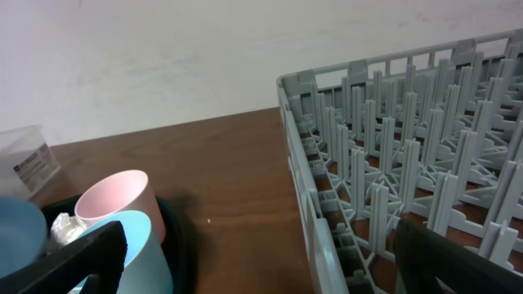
Q: Say the robot moves its gripper 100 millimetres forward in the direction it's pointing. Would the fingertips end up short of where they'd be level with the light-blue cup near (145,278)? Answer in JSON.
A: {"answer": false}
Q: gripper too close to the light-blue cup near (145,278). which way should it move sideways, left or right? Answer in JSON.
A: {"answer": "right"}
Q: The round black tray near (178,247) left or right of gripper? Answer in JSON.
A: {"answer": "left"}
